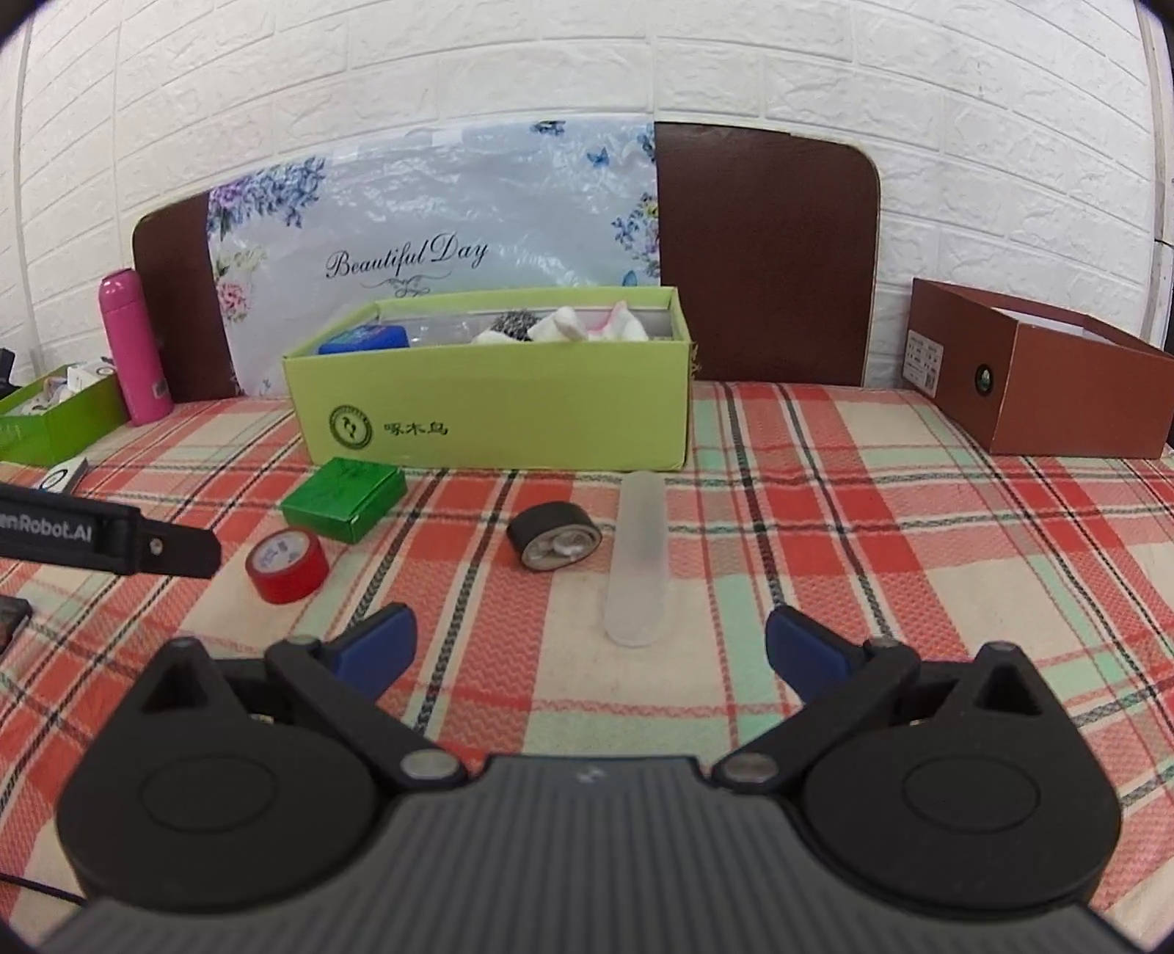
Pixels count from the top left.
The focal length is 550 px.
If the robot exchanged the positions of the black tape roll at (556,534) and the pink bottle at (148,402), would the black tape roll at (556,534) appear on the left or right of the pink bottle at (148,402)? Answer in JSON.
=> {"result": "left"}
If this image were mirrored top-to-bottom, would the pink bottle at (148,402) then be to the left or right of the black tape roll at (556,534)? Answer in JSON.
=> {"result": "left"}
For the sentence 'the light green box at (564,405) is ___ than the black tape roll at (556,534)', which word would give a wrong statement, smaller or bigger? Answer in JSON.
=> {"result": "smaller"}
